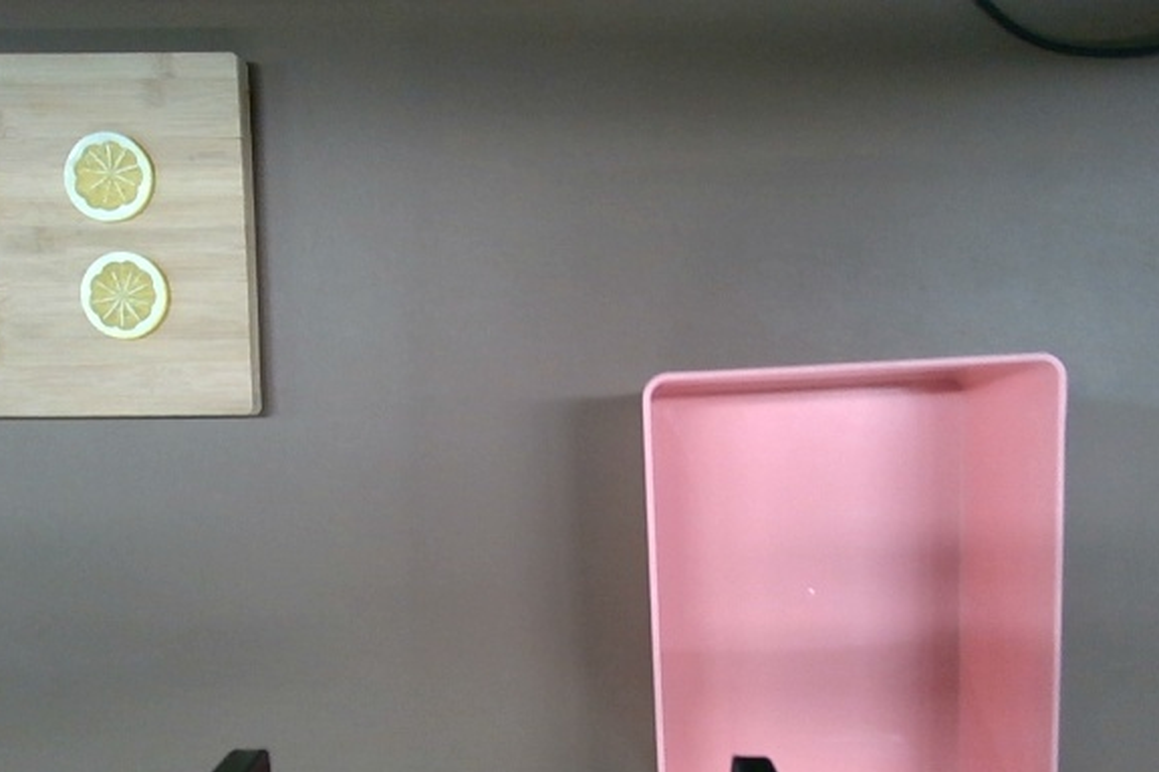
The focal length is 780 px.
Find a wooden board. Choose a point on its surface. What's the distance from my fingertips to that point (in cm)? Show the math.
Where the fingertips would meet: at (507, 771), depth ≈ 16.4 cm
Wooden board: at (23, 109), depth ≈ 52.3 cm
Forward = object depth − fingertip depth = 52.3 − 16.4 = 35.9 cm
Right of the fingertips ≈ -35.2 cm
Down from the fingertips ≈ -31.5 cm
Total distance = √(forward² + right² + down²) = √(35.9² + (-35.2)² + (-31.5)²) = 59.3 cm
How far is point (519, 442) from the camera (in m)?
0.552
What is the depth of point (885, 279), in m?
0.532
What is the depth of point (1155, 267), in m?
0.526
